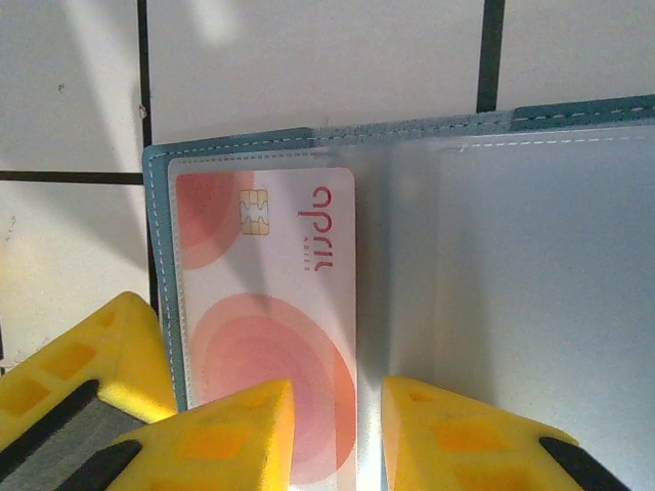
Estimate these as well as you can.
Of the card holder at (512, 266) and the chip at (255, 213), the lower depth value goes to the card holder.
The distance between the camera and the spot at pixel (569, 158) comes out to 7 cm.
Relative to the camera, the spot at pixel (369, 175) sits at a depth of 9 cm.
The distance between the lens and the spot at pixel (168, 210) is 12 cm.
